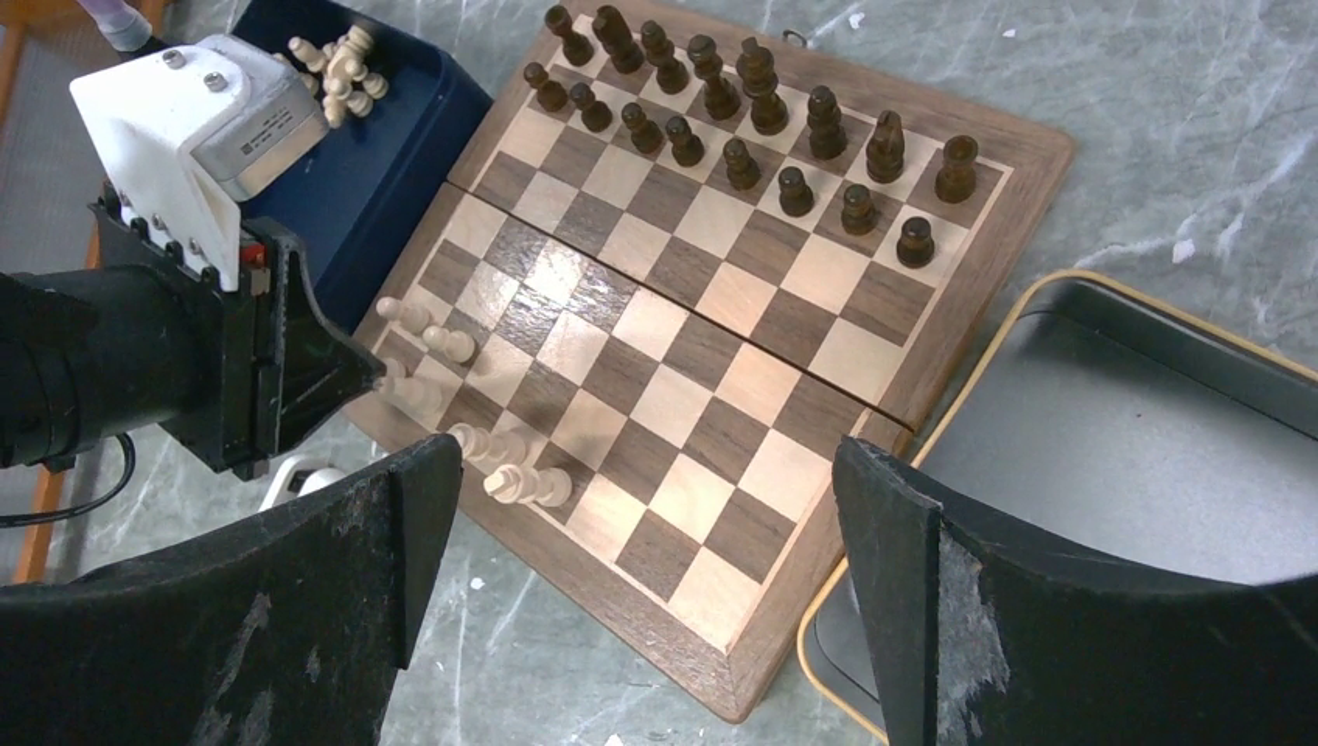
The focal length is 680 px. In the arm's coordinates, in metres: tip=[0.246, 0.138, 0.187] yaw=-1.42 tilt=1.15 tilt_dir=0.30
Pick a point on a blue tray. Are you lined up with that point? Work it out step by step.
Blue tray: at (389, 173)
Going straight down, the gripper lands at: (771, 499)
Gap right in the picture ≈ -0.194 m
Gap up in the picture ≈ 0.174 m
Picture right, in the arm's axes = (cos(yaw), sin(yaw)) = (cos(-1.42), sin(-1.42)) = (0.150, -0.989)
Picture up, in the arm's axes = (-sin(yaw), cos(yaw)) = (0.989, 0.150)
Move = gap right × picture right + gap up × picture up = -0.194 × (0.150, -0.989) + 0.174 × (0.989, 0.150) = (0.143, 0.218) m
New position = tip + move = (0.246, 0.138) + (0.143, 0.218) = (0.389, 0.356) m
Length of the move = √(0.143² + 0.218²) = 0.261 m
Lined up (within 0.02 m)? 0.261 ≥ 0.02, so no
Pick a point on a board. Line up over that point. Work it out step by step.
Board: at (720, 681)
Going straight down, the gripper lands at: (771, 499)
Gap right in the picture ≈ -0.024 m
Gap up in the picture ≈ -0.074 m
Picture right, in the arm's axes = (cos(yaw), sin(yaw)) = (cos(-1.42), sin(-1.42)) = (0.150, -0.989)
Picture up, in the arm's axes = (-sin(yaw), cos(yaw)) = (0.989, 0.150)
Move = gap right × picture right + gap up × picture up = -0.024 × (0.150, -0.989) + (-0.074) × (0.989, 0.150) = (-0.077, 0.013) m
New position = tip + move = (0.246, 0.138) + (-0.077, 0.013) = (0.169, 0.151) m
Length of the move = √((-0.077)² + 0.013²) = 0.078 m
Already lined up (within 0.02 m)? 0.078 ≥ 0.02, so no
